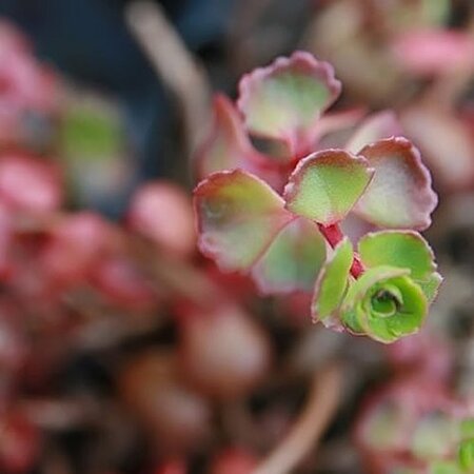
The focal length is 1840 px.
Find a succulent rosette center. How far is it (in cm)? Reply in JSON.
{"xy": [384, 304], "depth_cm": 21.6}
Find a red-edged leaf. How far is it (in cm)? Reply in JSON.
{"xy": [288, 99], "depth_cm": 25.2}
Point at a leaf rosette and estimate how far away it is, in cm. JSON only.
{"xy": [317, 199], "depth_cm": 22.1}
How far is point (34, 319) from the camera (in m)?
0.34
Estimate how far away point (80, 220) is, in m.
0.33
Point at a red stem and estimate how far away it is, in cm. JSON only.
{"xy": [335, 239], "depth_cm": 22.7}
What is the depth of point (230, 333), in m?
0.34
